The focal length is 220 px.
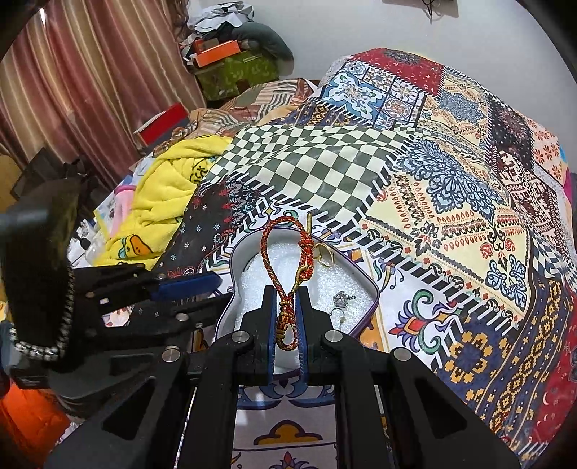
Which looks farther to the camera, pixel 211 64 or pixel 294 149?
pixel 211 64

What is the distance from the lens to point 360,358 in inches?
2.53

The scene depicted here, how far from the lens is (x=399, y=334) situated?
0.130 metres

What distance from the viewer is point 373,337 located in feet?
0.435

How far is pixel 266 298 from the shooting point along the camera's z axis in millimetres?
105

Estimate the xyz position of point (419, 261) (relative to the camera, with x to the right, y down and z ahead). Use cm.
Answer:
(10.4, 1.7, 14.3)

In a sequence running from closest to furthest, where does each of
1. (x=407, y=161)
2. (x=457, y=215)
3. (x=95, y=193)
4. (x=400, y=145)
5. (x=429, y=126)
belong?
1. (x=457, y=215)
2. (x=407, y=161)
3. (x=400, y=145)
4. (x=429, y=126)
5. (x=95, y=193)

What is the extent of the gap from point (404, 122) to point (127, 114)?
1.710m

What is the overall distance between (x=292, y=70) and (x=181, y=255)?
1.695 meters

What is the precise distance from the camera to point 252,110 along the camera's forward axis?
32.14 inches

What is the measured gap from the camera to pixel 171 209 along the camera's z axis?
366 mm

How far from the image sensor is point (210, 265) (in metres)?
0.190

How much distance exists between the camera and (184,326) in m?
0.117

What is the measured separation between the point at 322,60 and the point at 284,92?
27.99 inches

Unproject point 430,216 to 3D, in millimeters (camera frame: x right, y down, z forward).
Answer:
(120, -18, 150)

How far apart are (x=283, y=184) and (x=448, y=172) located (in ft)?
0.554

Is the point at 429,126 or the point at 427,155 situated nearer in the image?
the point at 427,155

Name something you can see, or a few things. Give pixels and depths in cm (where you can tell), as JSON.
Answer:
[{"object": "red-and-gold braided cord bracelet", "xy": [285, 274]}, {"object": "thin gold ring", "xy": [323, 253]}, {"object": "small silver trinket", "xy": [341, 299], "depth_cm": 12.9}]
